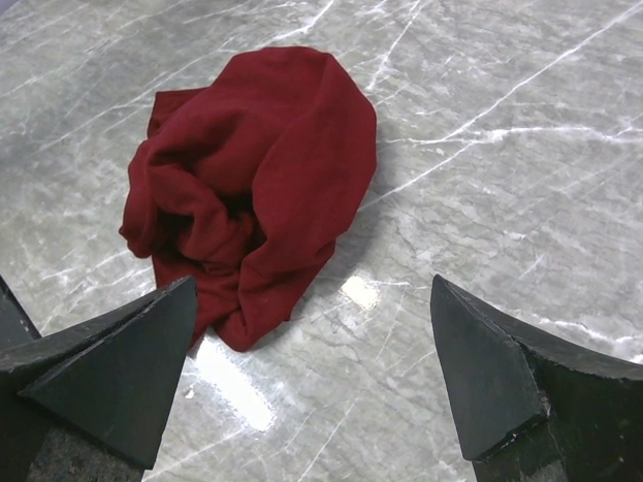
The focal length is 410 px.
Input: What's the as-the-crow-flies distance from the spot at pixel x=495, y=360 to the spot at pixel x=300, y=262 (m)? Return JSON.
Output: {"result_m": 0.235}
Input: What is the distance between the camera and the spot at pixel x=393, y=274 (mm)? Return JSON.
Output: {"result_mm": 349}
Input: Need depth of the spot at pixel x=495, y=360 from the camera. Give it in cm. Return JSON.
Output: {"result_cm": 9.2}
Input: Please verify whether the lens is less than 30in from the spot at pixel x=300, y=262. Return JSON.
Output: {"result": true}
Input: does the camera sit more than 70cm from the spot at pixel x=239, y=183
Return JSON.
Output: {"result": false}
